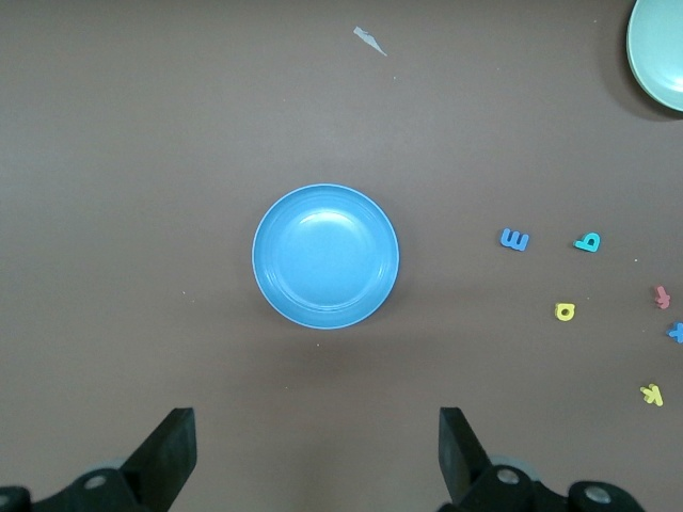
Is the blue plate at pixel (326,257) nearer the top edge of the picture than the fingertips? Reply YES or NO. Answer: YES
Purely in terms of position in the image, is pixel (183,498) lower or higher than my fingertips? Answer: lower
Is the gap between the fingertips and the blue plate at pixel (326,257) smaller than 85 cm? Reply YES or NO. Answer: YES
